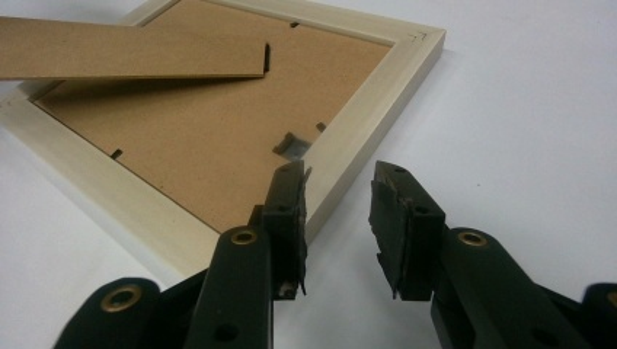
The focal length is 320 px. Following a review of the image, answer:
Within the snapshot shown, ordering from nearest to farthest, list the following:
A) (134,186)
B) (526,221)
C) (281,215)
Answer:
1. (281,215)
2. (526,221)
3. (134,186)

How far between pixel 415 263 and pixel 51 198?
0.705 ft

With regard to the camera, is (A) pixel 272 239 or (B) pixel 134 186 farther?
(B) pixel 134 186

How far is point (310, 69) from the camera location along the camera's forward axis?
7.79 inches

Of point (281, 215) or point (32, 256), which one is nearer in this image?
point (281, 215)

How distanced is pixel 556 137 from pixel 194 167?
18.9cm

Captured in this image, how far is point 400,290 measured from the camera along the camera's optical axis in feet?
0.259

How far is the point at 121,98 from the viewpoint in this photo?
21.1 cm

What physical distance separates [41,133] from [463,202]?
24.9 centimetres

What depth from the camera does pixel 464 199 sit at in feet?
0.493

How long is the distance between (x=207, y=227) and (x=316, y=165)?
57mm

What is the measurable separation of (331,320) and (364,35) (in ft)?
0.562

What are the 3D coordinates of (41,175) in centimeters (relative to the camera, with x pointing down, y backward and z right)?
(0.1, -20.3, -17.3)

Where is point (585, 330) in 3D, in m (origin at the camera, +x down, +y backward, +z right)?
(0.028, -0.056, 0.049)

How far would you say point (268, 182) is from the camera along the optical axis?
15.3cm

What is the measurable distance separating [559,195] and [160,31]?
0.248m

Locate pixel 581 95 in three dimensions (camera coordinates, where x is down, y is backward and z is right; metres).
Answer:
(-0.044, -0.175, 0.152)

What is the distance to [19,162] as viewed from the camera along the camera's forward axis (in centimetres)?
21.4

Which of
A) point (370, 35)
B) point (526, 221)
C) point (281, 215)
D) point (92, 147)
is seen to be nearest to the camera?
point (281, 215)

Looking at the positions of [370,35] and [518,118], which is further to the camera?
[370,35]

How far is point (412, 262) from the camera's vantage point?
75 mm

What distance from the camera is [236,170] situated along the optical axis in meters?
0.160

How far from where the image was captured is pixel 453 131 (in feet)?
0.570
